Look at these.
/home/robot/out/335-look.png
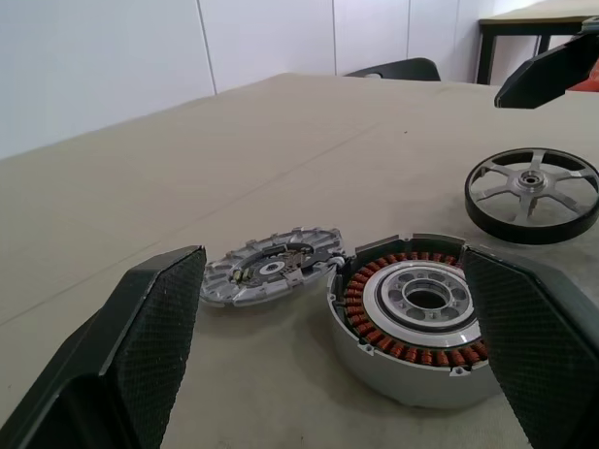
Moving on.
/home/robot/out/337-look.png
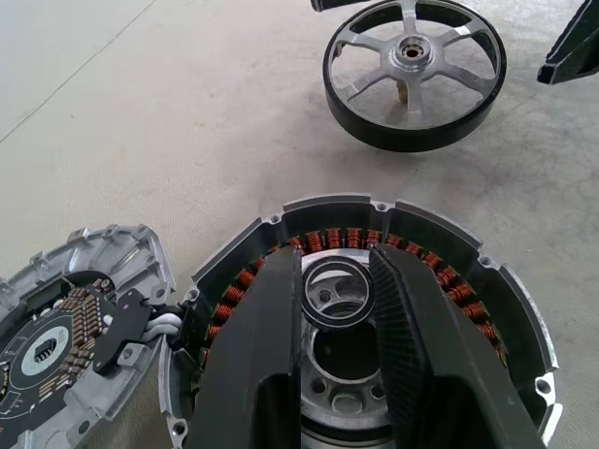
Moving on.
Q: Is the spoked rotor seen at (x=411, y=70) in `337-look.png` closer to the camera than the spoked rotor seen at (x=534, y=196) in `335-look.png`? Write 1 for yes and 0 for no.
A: 1
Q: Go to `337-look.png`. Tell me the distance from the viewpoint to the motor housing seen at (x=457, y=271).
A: About 12 cm.
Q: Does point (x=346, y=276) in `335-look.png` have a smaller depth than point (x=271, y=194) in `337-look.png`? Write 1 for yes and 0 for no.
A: 0
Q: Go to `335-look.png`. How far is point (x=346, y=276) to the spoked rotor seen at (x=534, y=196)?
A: About 15 cm.
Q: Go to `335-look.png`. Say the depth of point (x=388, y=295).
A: About 18 cm.
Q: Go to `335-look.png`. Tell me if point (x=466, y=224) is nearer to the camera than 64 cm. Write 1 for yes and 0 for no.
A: 1
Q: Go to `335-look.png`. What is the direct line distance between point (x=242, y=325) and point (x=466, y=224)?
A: About 17 cm.
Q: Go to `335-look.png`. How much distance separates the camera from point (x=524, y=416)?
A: About 7 cm.
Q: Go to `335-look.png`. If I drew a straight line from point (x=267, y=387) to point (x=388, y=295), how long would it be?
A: About 7 cm.
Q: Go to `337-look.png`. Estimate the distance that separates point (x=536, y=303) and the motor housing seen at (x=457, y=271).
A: About 4 cm.
